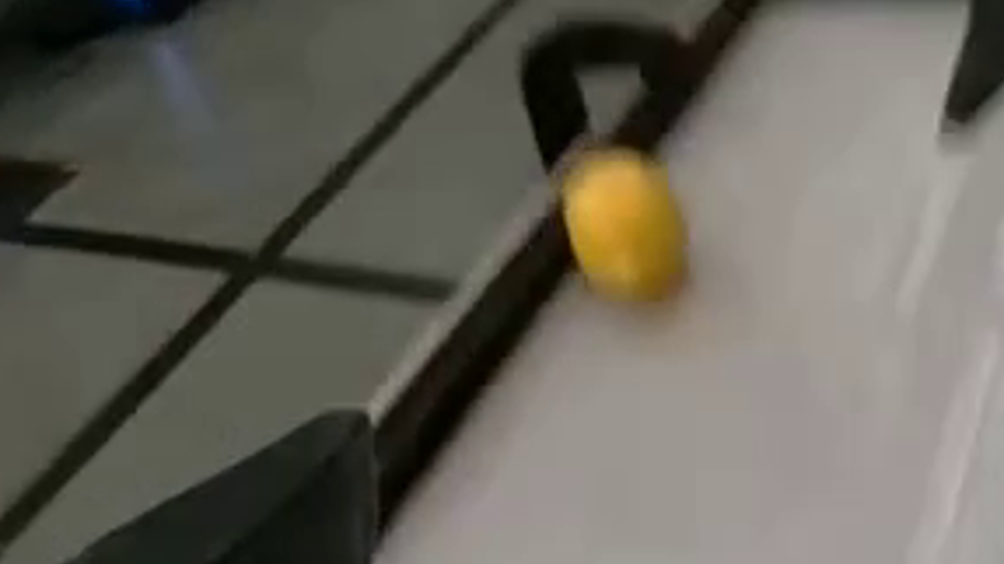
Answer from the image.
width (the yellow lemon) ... 5 cm
